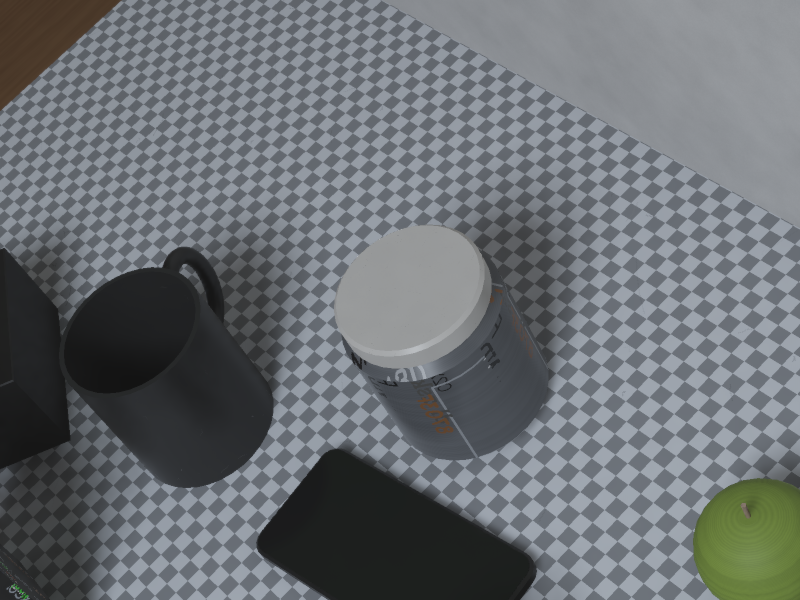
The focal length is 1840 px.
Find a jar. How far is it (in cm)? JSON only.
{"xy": [441, 342], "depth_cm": 90.9}
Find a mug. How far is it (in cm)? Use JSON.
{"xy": [188, 399], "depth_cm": 99.0}
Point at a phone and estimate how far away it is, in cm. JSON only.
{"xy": [386, 541], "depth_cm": 96.6}
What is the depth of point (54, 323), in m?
1.15
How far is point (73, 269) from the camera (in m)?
1.19
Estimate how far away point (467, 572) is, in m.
0.94
